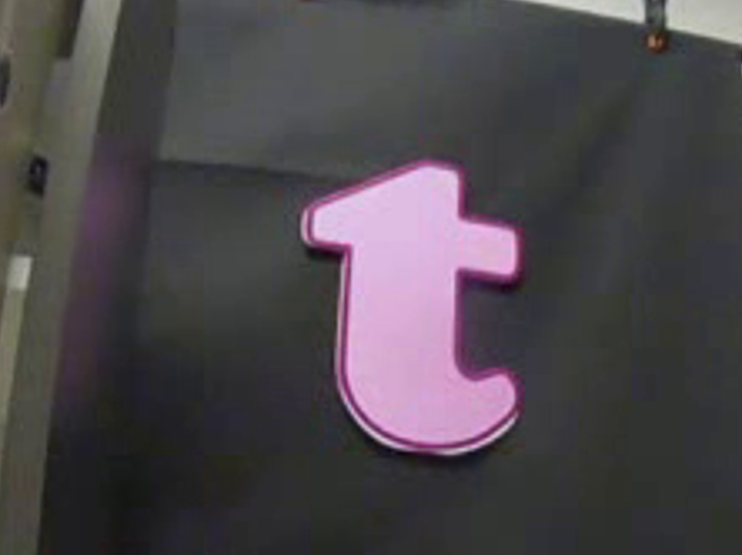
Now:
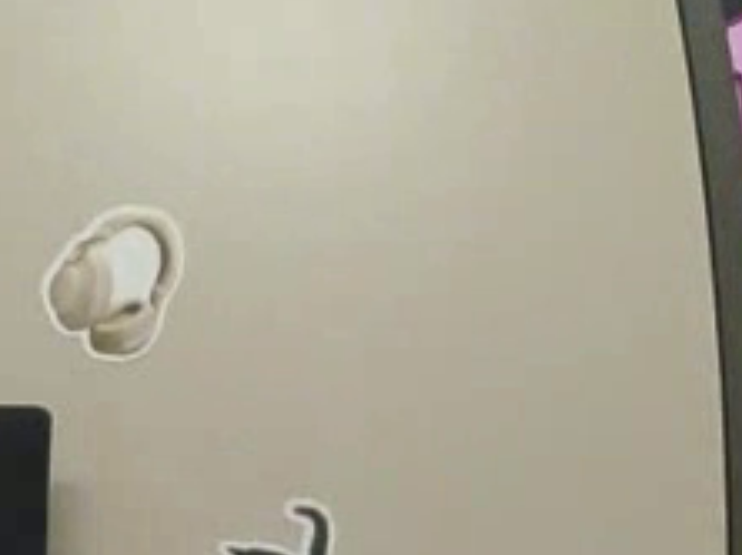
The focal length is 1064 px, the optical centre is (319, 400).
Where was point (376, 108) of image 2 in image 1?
out of view
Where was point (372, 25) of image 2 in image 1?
out of view
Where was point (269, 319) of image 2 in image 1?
out of view
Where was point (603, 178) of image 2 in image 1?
out of view
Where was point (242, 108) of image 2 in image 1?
out of view
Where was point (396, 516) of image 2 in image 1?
out of view
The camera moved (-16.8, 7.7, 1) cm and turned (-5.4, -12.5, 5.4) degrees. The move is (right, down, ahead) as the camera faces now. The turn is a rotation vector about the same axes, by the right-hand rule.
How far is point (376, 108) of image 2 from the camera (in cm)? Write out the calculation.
Match in image 1: out of view, so can't triangulate
Depth by eye ~ 34.9 cm
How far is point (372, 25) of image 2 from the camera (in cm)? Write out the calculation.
Match in image 1: out of view, so can't triangulate
Depth by eye ~ 35.6 cm
